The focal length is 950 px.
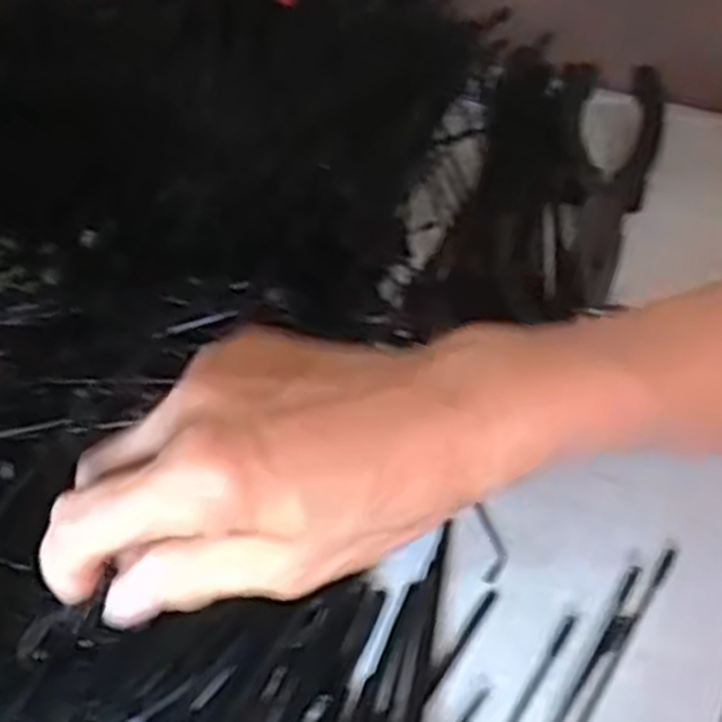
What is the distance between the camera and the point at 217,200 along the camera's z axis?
42.9 centimetres

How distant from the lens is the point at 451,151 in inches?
20.21

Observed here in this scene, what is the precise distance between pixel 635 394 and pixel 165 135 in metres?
0.260

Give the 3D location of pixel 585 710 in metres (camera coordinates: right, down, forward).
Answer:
(0.074, 0.116, 0.315)

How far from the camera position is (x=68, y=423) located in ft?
1.226

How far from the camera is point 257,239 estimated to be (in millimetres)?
430

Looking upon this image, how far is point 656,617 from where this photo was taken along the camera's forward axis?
0.339 meters

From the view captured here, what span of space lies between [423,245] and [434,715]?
234 mm

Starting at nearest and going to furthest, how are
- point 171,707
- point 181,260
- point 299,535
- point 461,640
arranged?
1. point 299,535
2. point 171,707
3. point 461,640
4. point 181,260

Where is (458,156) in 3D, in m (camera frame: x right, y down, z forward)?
(0.050, -0.106, 0.508)

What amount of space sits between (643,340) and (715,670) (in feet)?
0.422

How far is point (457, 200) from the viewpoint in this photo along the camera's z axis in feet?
1.604

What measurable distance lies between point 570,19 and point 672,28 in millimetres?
55

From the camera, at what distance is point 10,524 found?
0.348 metres

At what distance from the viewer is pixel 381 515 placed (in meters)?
0.235

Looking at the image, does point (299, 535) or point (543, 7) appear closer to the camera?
point (299, 535)

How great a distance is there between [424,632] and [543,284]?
0.185 metres

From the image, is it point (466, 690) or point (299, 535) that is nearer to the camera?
point (299, 535)

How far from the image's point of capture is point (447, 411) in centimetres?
24.4

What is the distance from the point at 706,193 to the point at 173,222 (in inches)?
10.64

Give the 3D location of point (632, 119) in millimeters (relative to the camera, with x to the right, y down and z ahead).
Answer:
(148, -132, 545)

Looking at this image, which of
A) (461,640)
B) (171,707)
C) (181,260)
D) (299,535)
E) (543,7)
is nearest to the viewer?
(299,535)

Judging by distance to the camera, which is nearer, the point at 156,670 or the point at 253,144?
the point at 156,670
